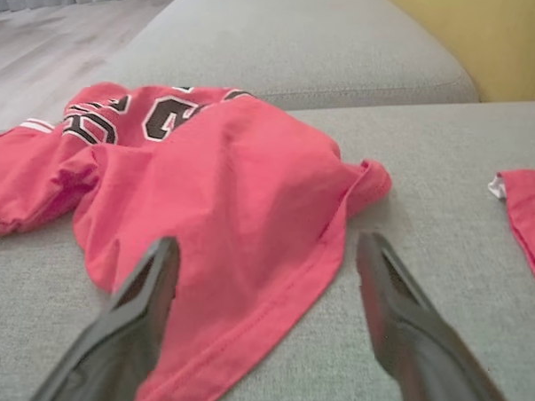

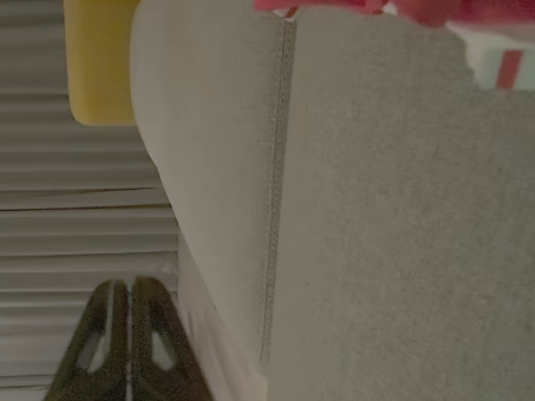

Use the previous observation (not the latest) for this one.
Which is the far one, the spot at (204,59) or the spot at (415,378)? The spot at (204,59)
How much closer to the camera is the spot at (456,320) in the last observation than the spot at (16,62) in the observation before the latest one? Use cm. 188.4cm
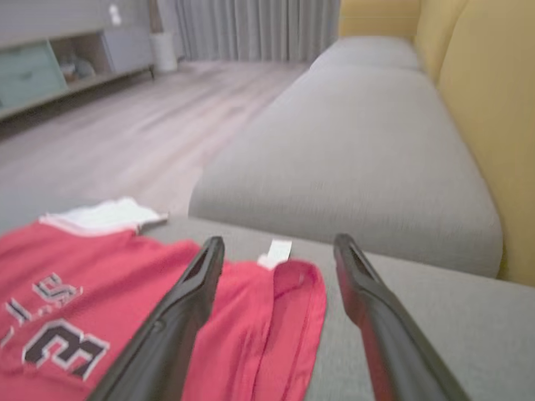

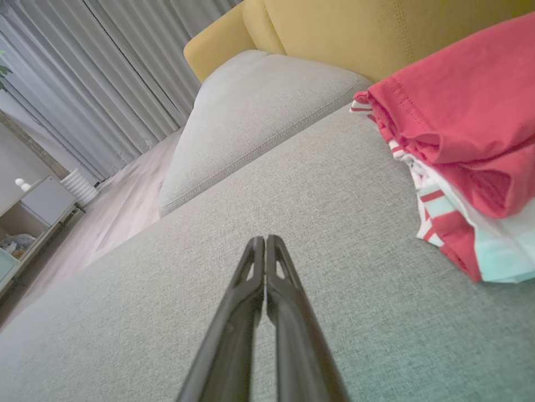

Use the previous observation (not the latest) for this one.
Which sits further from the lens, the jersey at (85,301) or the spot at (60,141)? The spot at (60,141)
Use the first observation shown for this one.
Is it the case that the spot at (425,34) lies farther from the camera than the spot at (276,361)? Yes
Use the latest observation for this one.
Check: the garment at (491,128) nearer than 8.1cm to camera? No
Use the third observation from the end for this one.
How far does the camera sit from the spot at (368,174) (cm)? Around 27.0cm
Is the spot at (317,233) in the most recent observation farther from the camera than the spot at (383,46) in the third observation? No
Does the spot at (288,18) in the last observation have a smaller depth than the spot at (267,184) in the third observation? No
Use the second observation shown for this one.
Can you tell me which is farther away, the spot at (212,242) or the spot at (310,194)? The spot at (212,242)
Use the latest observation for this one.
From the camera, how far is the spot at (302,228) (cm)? Around 21.7cm
